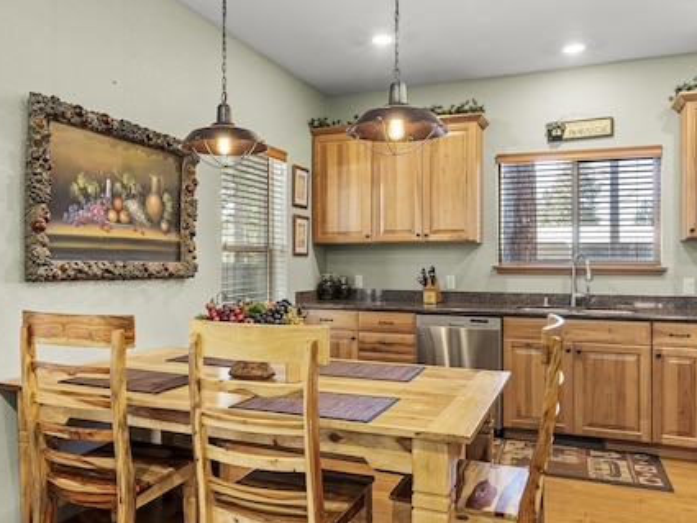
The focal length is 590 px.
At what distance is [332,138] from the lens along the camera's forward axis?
5.05 meters

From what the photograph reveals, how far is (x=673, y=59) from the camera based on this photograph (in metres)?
4.34

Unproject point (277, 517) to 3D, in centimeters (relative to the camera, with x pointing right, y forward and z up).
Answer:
(-22, 180, -78)

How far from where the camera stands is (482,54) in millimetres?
4343

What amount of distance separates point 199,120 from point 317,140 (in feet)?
5.43

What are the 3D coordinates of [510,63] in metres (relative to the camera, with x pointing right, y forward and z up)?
(1.25, 4.51, 1.53)

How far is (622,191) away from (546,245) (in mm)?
690

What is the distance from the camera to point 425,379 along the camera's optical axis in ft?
7.96

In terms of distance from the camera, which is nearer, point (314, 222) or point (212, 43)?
point (212, 43)

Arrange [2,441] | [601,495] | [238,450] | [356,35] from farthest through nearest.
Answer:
[356,35], [601,495], [2,441], [238,450]

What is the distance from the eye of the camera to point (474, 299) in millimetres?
4917

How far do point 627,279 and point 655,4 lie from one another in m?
1.98

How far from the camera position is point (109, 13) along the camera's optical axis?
2.95 m

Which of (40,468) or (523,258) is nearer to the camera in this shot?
(40,468)

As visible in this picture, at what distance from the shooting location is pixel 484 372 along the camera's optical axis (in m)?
2.60

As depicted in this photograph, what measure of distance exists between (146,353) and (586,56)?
146 inches

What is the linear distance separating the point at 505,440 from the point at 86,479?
3021 mm

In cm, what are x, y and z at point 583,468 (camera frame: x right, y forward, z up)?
(146, 366, -128)

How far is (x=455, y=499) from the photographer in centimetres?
195

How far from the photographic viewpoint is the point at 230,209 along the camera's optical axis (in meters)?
4.02

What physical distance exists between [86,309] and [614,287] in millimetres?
3736

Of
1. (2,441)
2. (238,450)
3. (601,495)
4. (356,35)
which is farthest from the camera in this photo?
(356,35)

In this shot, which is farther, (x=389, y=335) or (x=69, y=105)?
(x=389, y=335)
